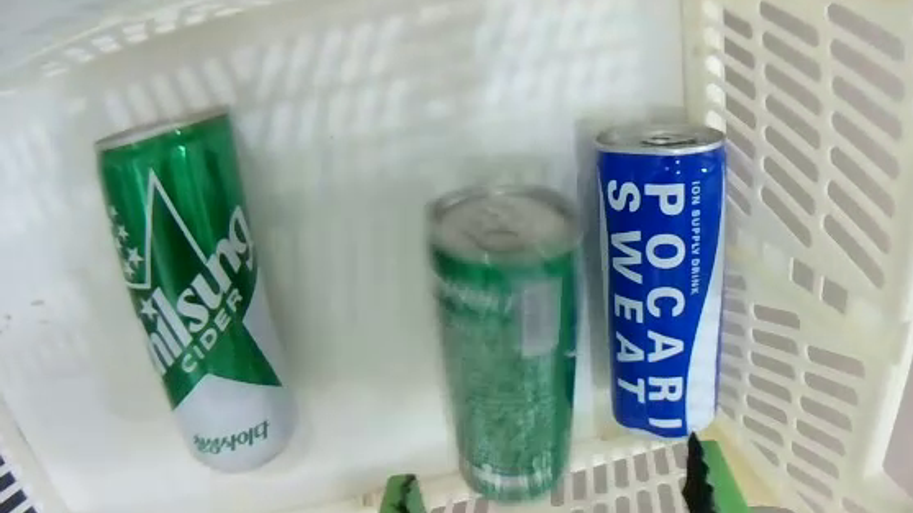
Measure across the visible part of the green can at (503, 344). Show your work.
Physical span ≈ 5.0 cm
Edges: (443, 344), (576, 344)
Apparent span = 576 - 443 = 133 px
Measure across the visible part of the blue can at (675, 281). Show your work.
Physical span ≈ 4.7 cm
Edges: (607, 281), (722, 281)
Apparent span = 722 - 607 = 115 px
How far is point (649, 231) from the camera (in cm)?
21.8
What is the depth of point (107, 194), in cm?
15.8
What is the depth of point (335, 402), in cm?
26.5
